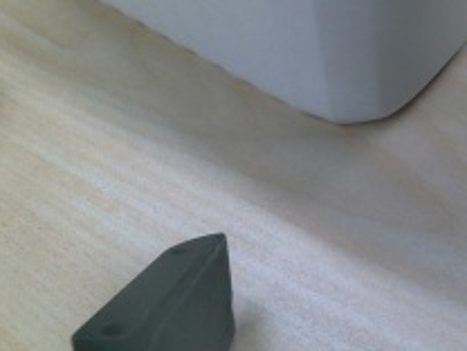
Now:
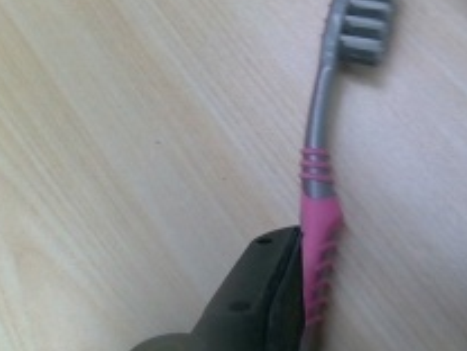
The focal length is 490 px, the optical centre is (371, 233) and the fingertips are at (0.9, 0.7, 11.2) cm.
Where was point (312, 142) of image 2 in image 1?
out of view
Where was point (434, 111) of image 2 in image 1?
[21, 188]
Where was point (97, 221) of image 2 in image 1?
out of view
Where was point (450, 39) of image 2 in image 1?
[44, 121]
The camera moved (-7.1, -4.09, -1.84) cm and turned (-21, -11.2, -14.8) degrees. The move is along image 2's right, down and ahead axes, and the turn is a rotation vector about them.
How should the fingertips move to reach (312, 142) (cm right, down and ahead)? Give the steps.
In image 1: out of view, so can't triangulate
Depth ≈ 13.9 cm
Right of the camera = (x − centre x) × depth / focal length = (312 − 371) × 13.9 / 490 = -1.7 cm
Down from the camera = (y − centre y) × depth / focal length = (142 − 233) × 13.9 / 490 = -2.6 cm
From the fingertips = (right, down, depth) − fingertips = (-1.7, -2.6, 13.9) − (0.9, 0.7, 11.2) = (-2.6, -3.3, 2.7) cm
Is that point where the fingertips would close? no
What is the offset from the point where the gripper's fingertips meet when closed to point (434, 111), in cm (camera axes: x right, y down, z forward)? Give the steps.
In image 1: (21, 188)
Lens distortion: small
With the camera's turn undone = (21, 188) rotated by (21, 11.2, 14.8) degrees = (159, -73)
Shift in x = 159 − 434 = -275 px
Pixels from centre = 159 − 371 = -212 px
Depth = (focal length × move right − pixels from centre × move ahead) / shift = (490 × (-7.1) − (-212) × (-1.84)) / (-275) = (-3479 − 390.08) / (-275) = -3869.08 / (-275) = 14.1 cm
Right of the camera = (x − centre x) × depth / focal length = (434 − 371) × 14.1 / 490 = 1.8 cm
Down from the camera = (y − centre y) × depth / focal length = (111 − 233) × 14.1 / 490 = -3.5 cm
From the fingertips = (right, down, depth) − fingertips = (1.8, -3.5, 14.1) − (0.9, 0.7, 11.2) = (0.9, -4.2, 2.9) cm
Is that point where the fingertips would close? no
